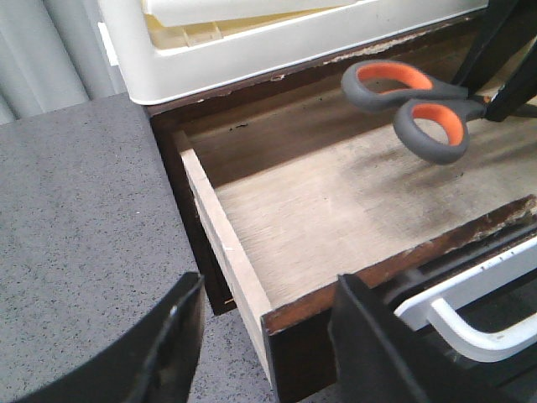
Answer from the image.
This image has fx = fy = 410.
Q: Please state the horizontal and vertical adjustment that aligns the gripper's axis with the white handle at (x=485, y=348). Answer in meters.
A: 0.090 m right and 0.052 m down
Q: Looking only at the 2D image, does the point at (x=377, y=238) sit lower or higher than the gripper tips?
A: higher
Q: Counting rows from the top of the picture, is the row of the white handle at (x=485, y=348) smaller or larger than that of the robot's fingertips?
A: larger
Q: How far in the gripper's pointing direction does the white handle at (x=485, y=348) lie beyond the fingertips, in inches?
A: 1.6 in
